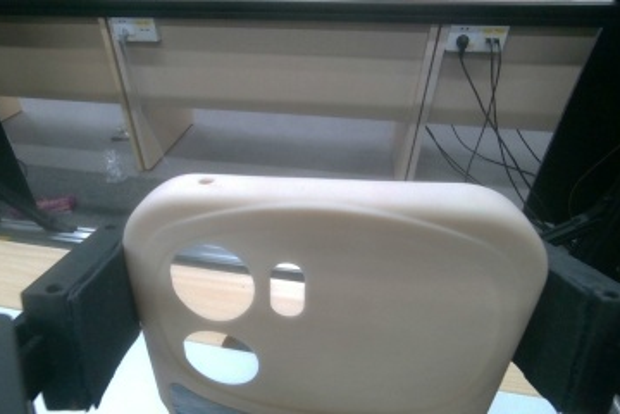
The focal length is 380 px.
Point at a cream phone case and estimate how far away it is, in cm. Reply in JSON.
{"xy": [388, 259], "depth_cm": 6.8}
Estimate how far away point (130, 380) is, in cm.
28.8
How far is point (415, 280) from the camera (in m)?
0.069
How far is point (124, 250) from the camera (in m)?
0.080
